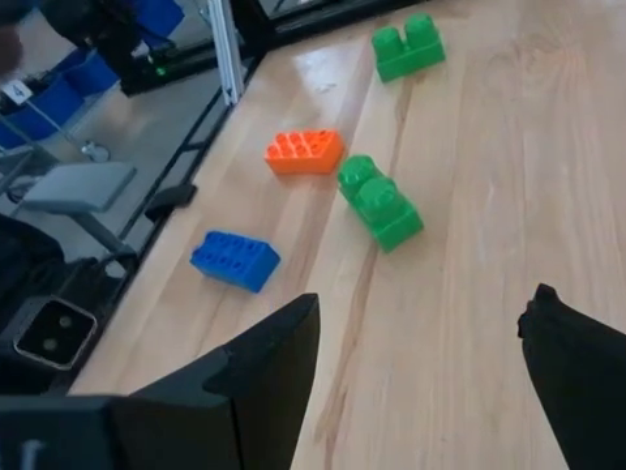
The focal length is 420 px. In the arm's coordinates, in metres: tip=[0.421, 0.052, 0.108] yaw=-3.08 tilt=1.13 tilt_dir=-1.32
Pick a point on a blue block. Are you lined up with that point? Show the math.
Blue block: at (236, 259)
Where the gripper would land if lowered vertically: (495, 433)
Gap right in the picture ≈ -0.150 m
Gap up in the picture ≈ 0.125 m
Picture right, in the arm's axes = (cos(yaw), sin(yaw)) = (cos(-3.08), sin(-3.08)) = (-0.998, -0.062)
Picture up, in the arm's axes = (-sin(yaw), cos(yaw)) = (0.062, -0.998)
Move = gap right × picture right + gap up × picture up = -0.150 × (-0.998, -0.062) + 0.125 × (0.062, -0.998) = (0.157, -0.115) m
New position = tip + move = (0.421, 0.052) + (0.157, -0.115) = (0.578, -0.063) m
Distance to move = √(0.157² + (-0.115)²) = 0.195 m
Lined up (within 0.02 m)? 0.195 ≥ 0.02, so no
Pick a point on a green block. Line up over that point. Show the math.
Green block: at (407, 56)
Where the gripper would land if lowered vertically: (495, 433)
Gap right in the picture ≈ -0.014 m
Gap up in the picture ≈ 0.312 m
Picture right, in the arm's axes = (cos(yaw), sin(yaw)) = (cos(-3.08), sin(-3.08)) = (-0.998, -0.062)
Picture up, in the arm's axes = (-sin(yaw), cos(yaw)) = (0.062, -0.998)
Move = gap right × picture right + gap up × picture up = -0.014 × (-0.998, -0.062) + 0.312 × (0.062, -0.998) = (0.033, -0.311) m
New position = tip + move = (0.421, 0.052) + (0.033, -0.311) = (0.454, -0.259) m
Distance to move = √(0.033² + (-0.311)²) = 0.313 m
Lined up before moving (within 0.02 m)? 0.313 ≥ 0.02, so no
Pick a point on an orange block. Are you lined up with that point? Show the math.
Orange block: at (303, 152)
Where the gripper would land if lowered vertically: (495, 433)
Gap right in the picture ≈ -0.108 m
Gap up in the picture ≈ 0.221 m
Picture right, in the arm's axes = (cos(yaw), sin(yaw)) = (cos(-3.08), sin(-3.08)) = (-0.998, -0.062)
Picture up, in the arm's axes = (-sin(yaw), cos(yaw)) = (0.062, -0.998)
Move = gap right × picture right + gap up × picture up = -0.108 × (-0.998, -0.062) + 0.221 × (0.062, -0.998) = (0.121, -0.214) m
New position = tip + move = (0.421, 0.052) + (0.121, -0.214) = (0.542, -0.162) m
Distance to move = √(0.121² + (-0.214)²) = 0.246 m
Lined up (within 0.02 m)? 0.246 ≥ 0.02, so no
